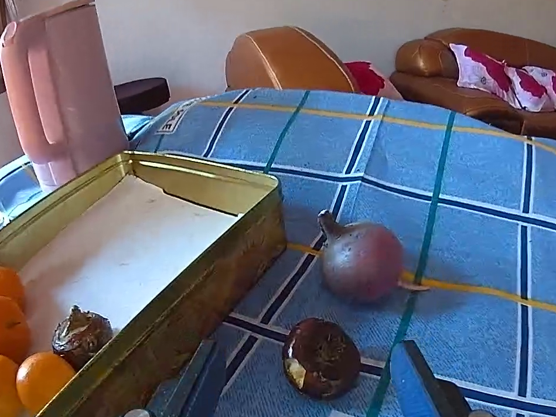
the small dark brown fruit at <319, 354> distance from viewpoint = 6 inches
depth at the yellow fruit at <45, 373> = 5 inches
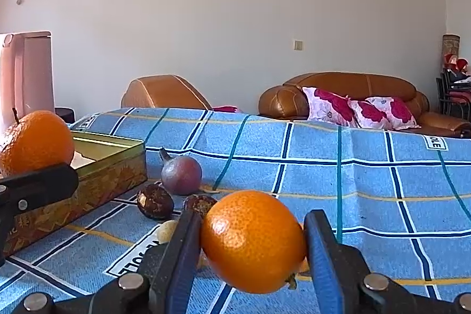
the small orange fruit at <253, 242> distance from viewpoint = 4 inches
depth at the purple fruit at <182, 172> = 15 inches
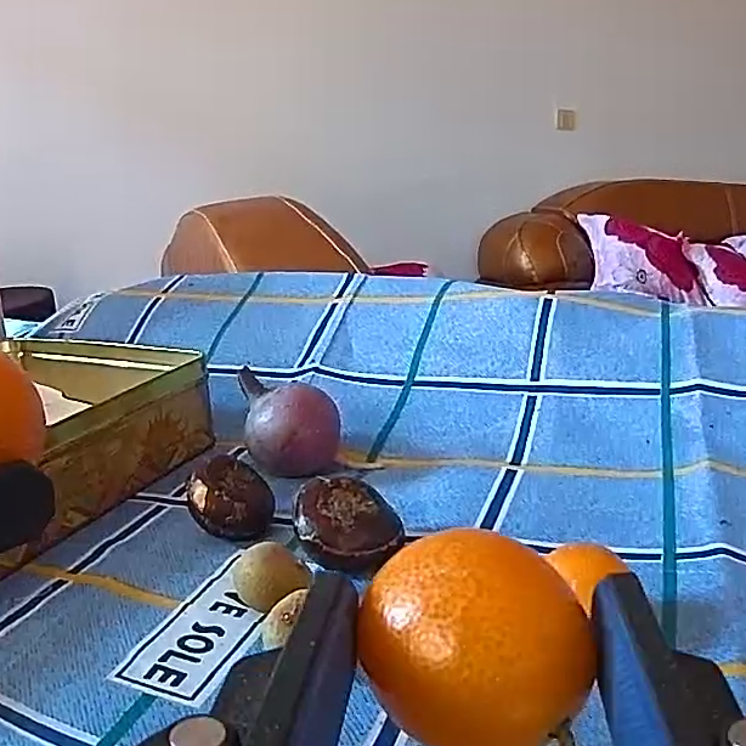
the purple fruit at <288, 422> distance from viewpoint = 14 inches
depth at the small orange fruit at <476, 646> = 4 inches
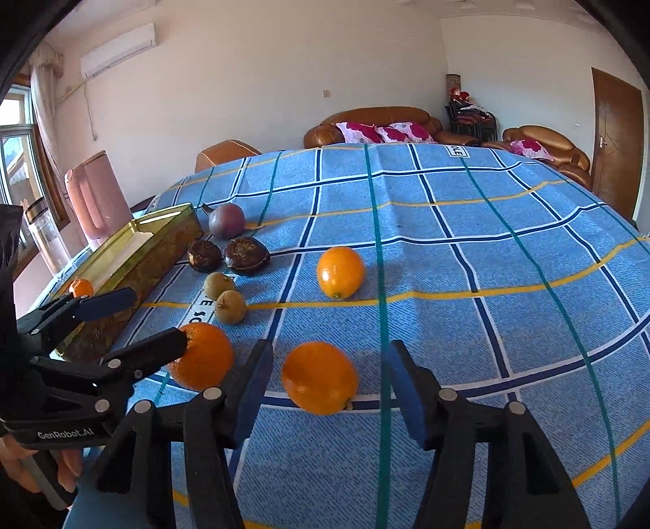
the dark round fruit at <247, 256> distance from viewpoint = 9 inches
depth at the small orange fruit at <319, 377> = 4 inches
